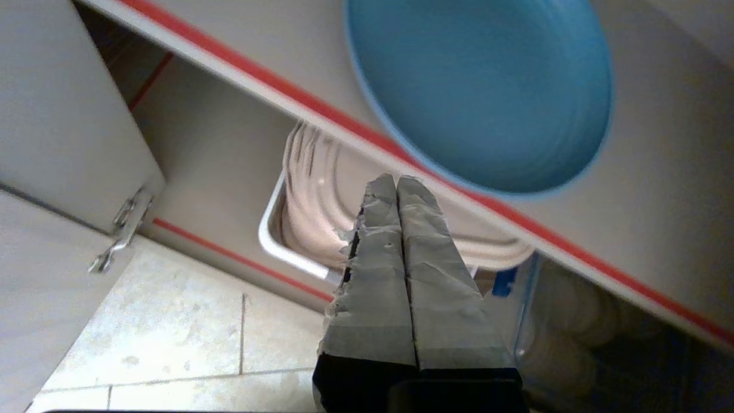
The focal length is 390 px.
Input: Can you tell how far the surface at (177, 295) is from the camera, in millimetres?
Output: About 606 millimetres.
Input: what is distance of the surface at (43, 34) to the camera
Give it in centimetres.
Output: About 19.1 centimetres.
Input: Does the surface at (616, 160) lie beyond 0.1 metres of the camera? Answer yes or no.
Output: Yes.
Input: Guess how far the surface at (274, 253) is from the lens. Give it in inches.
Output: About 16.1 inches.
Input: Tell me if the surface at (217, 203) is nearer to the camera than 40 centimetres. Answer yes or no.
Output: No.
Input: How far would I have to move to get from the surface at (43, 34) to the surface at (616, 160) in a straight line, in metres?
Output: About 0.371 metres.
